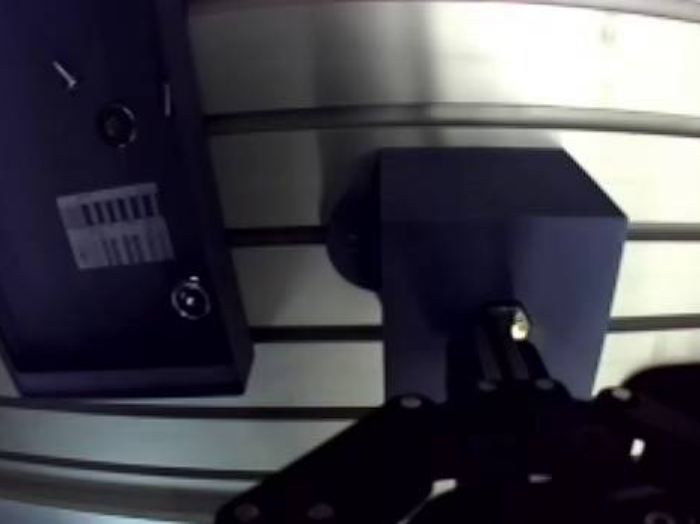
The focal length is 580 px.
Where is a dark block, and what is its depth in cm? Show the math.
Position in the image: (504, 225)
Opposite edges: (382, 273), (617, 271)
Apparent span = sqrt((617 - 382)^2 + (273 - 271)^2) = 235 px
Physical span: about 7.2 cm
Depth = focal length * physical span / apparent span = 580 * 7.2 / 235 = 17.8 cm
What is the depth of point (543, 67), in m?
0.204
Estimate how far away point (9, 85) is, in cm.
19.4
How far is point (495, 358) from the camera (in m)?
0.152
